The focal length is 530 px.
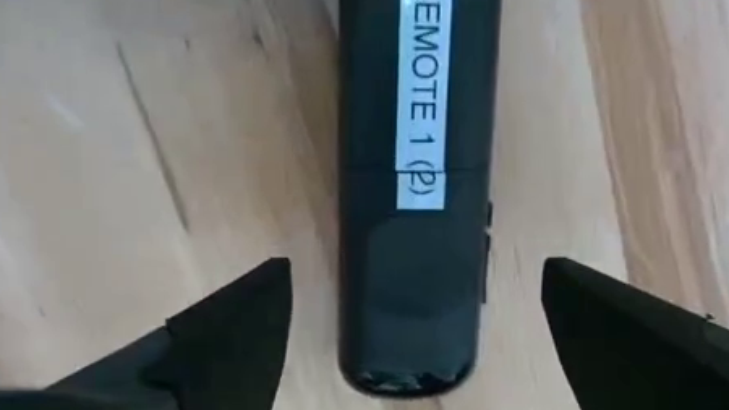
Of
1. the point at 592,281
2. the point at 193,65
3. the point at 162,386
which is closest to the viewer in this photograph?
the point at 162,386

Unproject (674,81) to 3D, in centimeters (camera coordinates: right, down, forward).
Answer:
(10.5, -4.2, 17.4)

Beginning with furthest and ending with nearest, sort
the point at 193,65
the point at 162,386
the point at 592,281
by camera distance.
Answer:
the point at 193,65, the point at 592,281, the point at 162,386

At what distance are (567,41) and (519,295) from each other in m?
0.088

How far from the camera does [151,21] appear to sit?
0.162 meters

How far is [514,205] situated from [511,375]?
0.063m

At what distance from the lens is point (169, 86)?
16.6 cm

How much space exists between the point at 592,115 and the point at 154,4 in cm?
14.6

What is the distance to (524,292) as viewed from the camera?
0.184 metres

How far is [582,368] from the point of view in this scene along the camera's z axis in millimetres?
92

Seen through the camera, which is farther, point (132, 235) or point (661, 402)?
point (132, 235)

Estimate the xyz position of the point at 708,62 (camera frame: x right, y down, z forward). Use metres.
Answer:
(0.117, -0.048, 0.173)

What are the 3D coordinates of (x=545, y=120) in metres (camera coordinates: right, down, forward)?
(0.060, -0.028, 0.174)

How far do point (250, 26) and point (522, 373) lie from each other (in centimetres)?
15.2

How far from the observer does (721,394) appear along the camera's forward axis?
0.060m

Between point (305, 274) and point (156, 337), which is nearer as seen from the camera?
point (156, 337)

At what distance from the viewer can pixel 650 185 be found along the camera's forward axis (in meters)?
0.180

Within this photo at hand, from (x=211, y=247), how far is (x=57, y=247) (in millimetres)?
50

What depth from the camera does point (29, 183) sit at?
6.68 inches

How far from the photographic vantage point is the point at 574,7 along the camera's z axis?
0.168 metres

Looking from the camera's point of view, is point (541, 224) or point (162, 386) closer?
point (162, 386)

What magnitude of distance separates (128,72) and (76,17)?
0.86 inches

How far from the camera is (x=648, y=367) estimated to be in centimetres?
7.3
